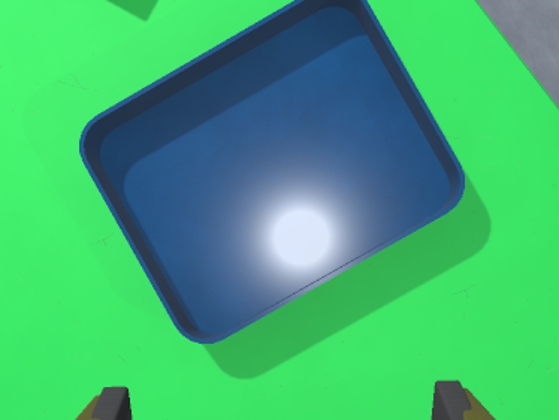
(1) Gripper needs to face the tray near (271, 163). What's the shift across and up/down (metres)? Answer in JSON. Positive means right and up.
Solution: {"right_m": -0.004, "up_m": 0.005}
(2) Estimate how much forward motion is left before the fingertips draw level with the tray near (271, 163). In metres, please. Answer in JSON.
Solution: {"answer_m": 0.226}
